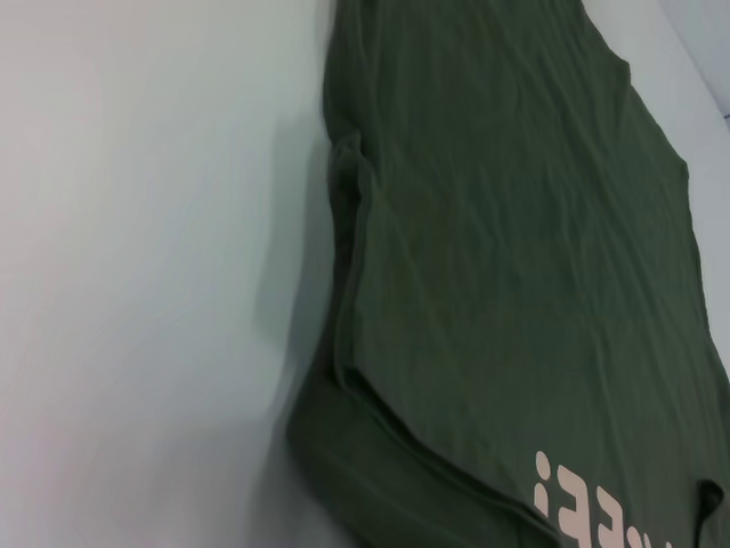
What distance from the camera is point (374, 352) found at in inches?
9.22

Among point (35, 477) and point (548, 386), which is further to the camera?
point (548, 386)

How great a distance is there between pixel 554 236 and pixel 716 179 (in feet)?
2.059

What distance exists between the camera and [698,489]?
49.8cm

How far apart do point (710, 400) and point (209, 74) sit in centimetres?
51.5

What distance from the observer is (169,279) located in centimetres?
19.9

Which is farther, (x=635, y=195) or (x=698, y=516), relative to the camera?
(x=635, y=195)

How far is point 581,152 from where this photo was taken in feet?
1.712

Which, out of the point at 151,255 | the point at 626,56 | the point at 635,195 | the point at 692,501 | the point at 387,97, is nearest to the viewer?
the point at 151,255

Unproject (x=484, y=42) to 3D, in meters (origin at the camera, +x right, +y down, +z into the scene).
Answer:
(0.080, -0.148, 0.438)

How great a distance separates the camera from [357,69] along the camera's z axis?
306 millimetres

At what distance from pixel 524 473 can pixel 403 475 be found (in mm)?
97

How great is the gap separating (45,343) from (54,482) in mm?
32

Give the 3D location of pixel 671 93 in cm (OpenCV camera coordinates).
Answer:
(38.9, -23.1, 87.0)

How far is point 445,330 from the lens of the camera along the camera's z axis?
0.975 feet

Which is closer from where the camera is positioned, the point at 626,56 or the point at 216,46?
the point at 216,46

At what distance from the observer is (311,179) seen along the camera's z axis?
0.869 feet

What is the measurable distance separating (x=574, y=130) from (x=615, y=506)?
0.276 meters

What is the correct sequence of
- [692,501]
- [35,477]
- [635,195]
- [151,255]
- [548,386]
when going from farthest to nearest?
[635,195] > [692,501] > [548,386] > [151,255] > [35,477]

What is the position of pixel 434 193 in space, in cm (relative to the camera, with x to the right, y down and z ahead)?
(3.6, -4.1, 32.9)

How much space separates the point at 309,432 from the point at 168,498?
54 millimetres

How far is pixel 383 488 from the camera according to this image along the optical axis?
232 millimetres

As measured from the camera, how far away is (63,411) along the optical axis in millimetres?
164
